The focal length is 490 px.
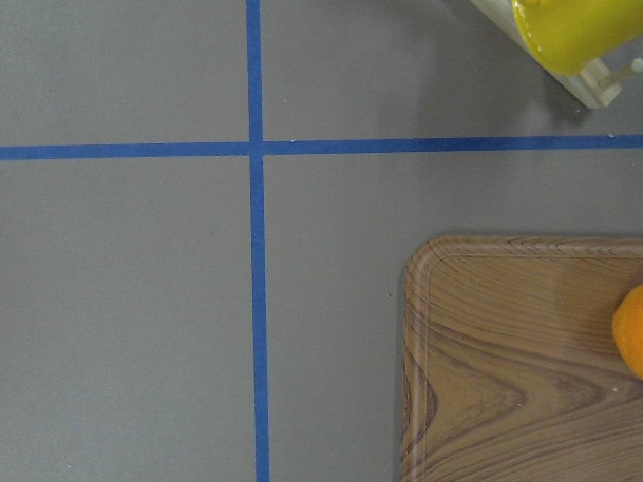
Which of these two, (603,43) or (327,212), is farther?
(327,212)

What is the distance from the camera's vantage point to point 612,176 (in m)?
0.363

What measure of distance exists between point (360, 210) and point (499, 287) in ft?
0.373

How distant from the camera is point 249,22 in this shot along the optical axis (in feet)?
1.167

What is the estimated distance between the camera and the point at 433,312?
1.144 feet

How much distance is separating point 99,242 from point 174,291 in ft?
0.215

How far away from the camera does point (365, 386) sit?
364mm

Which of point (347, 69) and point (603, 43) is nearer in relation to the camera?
point (603, 43)

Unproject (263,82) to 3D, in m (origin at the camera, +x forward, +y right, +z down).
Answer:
(0.357, -0.042, -0.116)

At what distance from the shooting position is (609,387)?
13.87 inches

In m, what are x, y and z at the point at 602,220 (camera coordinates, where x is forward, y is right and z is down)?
(0.363, 0.209, -0.015)

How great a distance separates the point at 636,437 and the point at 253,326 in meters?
0.290

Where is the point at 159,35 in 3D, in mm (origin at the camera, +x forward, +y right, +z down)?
(355, -117, -150)

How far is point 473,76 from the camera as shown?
359 millimetres

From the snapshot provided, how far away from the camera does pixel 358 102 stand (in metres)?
0.358

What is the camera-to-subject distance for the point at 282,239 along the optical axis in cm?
36.0

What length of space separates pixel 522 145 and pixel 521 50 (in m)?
0.070

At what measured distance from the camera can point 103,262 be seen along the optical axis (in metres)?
0.359

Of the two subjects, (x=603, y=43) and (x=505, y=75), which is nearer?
(x=603, y=43)

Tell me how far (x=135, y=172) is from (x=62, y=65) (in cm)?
9.3

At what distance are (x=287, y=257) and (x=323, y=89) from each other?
0.415 feet
